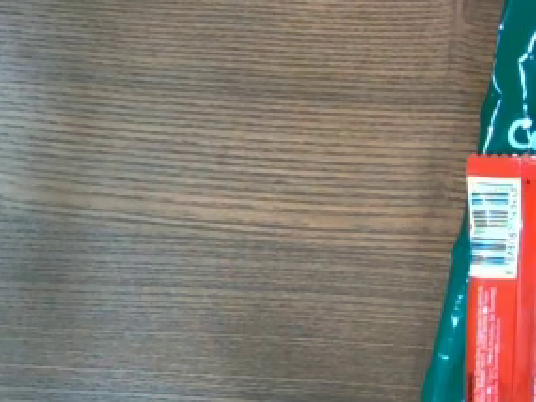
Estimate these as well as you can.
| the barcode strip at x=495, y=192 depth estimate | 19.3 cm |
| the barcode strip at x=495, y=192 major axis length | 3.1 cm |
